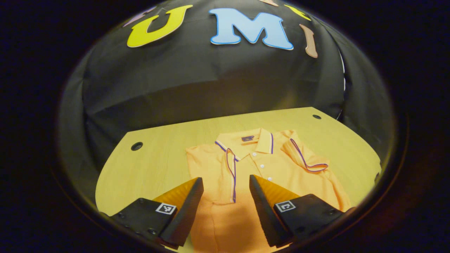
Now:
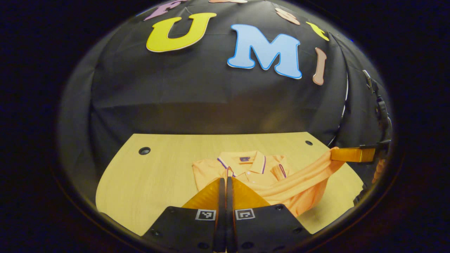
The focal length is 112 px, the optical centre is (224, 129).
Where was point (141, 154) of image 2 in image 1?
[133, 150]
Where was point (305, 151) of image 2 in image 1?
[315, 125]
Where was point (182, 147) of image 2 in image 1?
[175, 136]
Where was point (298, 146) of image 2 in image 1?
[306, 120]
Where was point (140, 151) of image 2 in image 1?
[133, 148]
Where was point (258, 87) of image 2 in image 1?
[249, 61]
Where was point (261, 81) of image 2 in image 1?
[250, 54]
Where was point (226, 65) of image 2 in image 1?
[210, 44]
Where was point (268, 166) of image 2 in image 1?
[276, 143]
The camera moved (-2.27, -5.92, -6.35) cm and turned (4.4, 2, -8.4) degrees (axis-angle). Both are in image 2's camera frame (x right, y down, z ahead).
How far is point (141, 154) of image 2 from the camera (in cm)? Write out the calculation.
In image 1: (133, 150)
Lens distortion: too large to triangulate
Depth by eye ≈ 37.8 cm
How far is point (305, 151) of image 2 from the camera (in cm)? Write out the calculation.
In image 1: (315, 125)
Lens distortion: too large to triangulate
Depth by eye ≈ 48.1 cm
